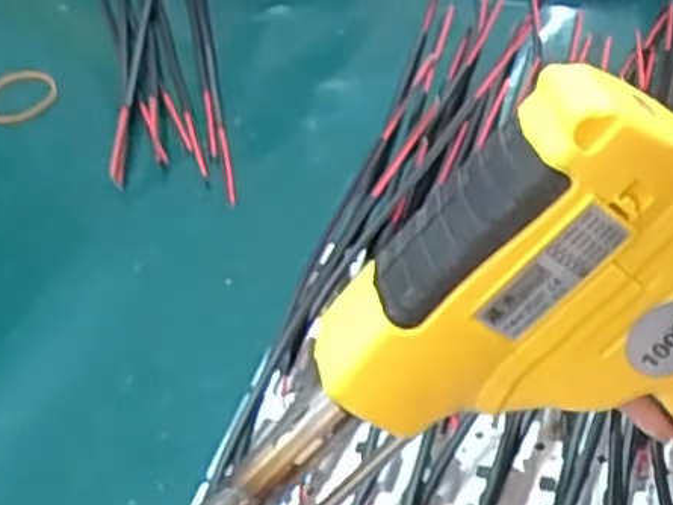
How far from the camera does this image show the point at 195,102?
43.8cm

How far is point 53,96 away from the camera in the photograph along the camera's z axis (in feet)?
1.514

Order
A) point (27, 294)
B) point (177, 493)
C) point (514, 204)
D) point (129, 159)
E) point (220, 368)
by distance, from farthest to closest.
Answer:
point (129, 159) > point (27, 294) > point (220, 368) > point (177, 493) > point (514, 204)

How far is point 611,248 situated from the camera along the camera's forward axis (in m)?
0.168

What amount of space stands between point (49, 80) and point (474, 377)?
34.2 cm

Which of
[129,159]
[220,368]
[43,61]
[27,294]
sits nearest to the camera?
[220,368]

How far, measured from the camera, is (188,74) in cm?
45.4

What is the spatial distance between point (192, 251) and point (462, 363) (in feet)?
0.689

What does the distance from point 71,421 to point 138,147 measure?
0.138 metres

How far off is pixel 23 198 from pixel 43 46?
113 millimetres

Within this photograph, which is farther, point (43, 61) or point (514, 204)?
point (43, 61)

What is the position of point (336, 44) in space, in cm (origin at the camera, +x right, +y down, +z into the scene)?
(0.1, -9.7, 45.3)

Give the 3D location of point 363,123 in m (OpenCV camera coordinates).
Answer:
(0.013, -0.055, 0.411)

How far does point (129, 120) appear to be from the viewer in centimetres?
43.5

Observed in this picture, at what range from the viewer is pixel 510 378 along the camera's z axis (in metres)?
0.185

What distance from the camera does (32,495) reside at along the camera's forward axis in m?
0.304

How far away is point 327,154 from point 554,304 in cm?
23.5

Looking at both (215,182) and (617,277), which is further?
(215,182)

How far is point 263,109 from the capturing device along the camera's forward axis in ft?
1.395

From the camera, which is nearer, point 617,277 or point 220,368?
point 617,277

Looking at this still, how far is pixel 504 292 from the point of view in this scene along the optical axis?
6.77 inches

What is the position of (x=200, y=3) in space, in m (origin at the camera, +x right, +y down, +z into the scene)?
(-0.066, -0.125, 0.501)

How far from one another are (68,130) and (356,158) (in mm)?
132
